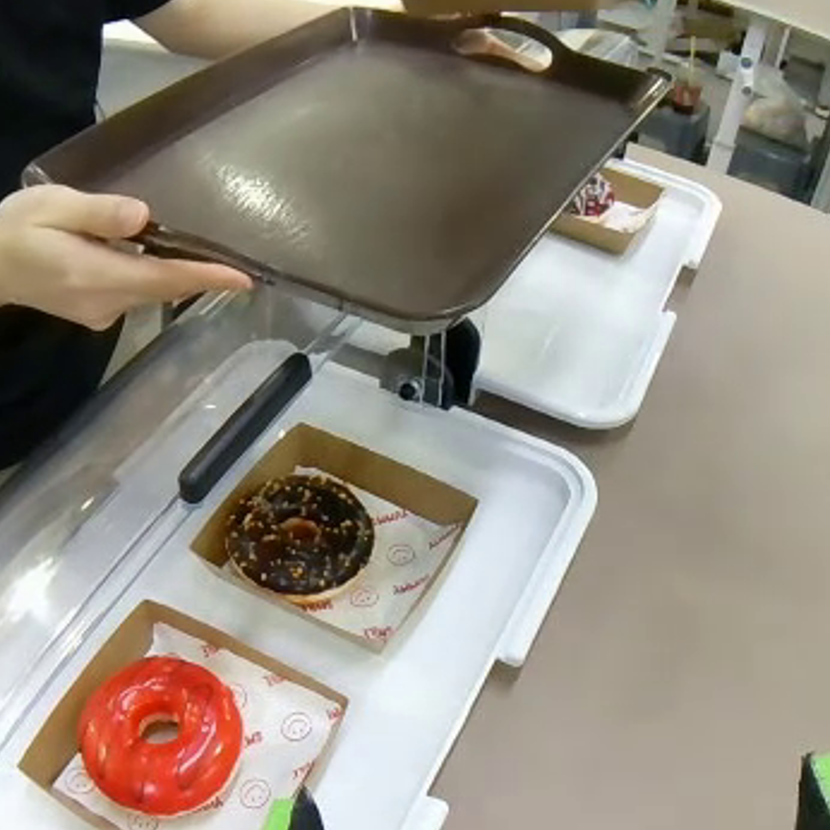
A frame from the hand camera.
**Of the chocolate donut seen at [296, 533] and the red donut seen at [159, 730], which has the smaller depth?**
red donut

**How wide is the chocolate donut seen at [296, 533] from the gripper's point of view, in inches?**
3.7

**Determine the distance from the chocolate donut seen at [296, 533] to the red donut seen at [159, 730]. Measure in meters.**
0.151

